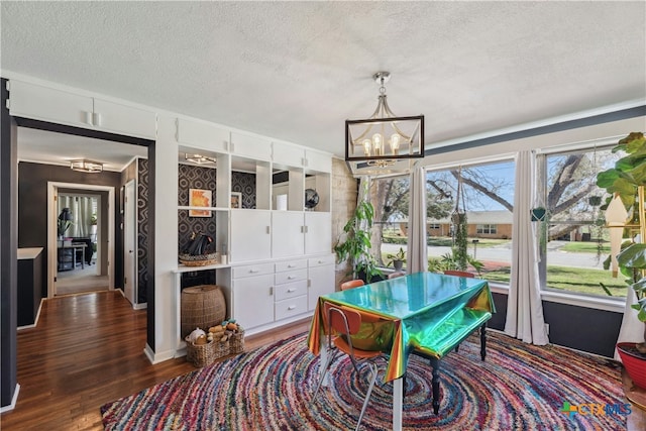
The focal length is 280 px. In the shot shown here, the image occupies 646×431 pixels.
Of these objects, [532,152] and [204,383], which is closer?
[204,383]

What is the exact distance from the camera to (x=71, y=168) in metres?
5.05

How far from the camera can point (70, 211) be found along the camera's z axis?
8273mm

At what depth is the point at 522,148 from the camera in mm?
3295

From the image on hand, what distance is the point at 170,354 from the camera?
9.28 feet

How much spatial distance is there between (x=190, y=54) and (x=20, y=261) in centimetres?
385

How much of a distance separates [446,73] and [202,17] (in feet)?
5.54

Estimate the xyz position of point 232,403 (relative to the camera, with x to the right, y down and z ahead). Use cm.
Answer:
(-70, 144, 213)

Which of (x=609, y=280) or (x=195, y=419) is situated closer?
(x=195, y=419)

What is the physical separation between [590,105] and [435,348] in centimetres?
280

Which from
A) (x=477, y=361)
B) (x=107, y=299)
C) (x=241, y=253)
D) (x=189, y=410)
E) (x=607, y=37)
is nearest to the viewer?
(x=607, y=37)

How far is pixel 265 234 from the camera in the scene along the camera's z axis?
3.68m

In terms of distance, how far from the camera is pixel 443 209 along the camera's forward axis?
162 inches

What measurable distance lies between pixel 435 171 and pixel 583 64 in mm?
2296

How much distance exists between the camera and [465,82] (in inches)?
87.7

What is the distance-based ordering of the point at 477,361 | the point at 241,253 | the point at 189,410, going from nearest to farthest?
the point at 189,410 → the point at 477,361 → the point at 241,253

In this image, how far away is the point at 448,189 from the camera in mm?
4102

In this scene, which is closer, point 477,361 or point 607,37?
point 607,37

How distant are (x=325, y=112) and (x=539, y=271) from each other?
3.12m

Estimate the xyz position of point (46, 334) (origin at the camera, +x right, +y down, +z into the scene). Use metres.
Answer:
(-3.36, 1.45, 3.37)

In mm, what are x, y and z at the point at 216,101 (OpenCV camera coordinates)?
(-1008, -1080, 2623)

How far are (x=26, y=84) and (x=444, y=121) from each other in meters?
3.83

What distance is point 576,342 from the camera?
2.99 metres
